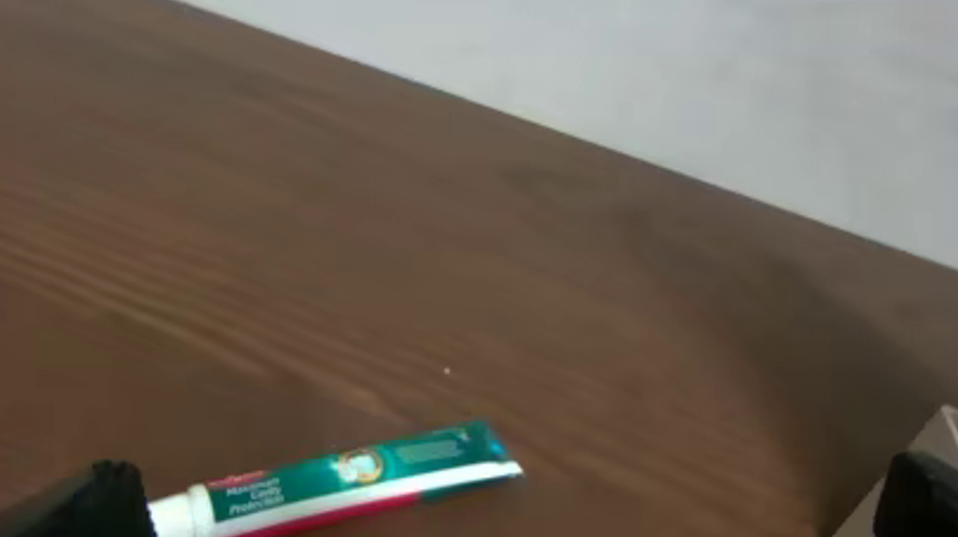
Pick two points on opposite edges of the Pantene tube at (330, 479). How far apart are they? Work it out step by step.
Physical size ≈ 2.1 cm
Edges: (326, 458), (339, 518)
Size in the image = √((339 − 326)² + (518 − 458)²) = 61 px
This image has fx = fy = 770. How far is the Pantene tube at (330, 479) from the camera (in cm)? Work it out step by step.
Depth = focal length × physical size ÷ size in the image = 770 × 2.1 ÷ 61 = 26.5 cm
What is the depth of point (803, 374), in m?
0.435
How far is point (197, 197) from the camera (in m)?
0.410
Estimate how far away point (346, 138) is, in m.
0.509
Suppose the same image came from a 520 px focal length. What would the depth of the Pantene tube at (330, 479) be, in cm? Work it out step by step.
Depth = focal length × physical size ÷ size in the image = 520 × 2.1 ÷ 61 = 17.9 cm
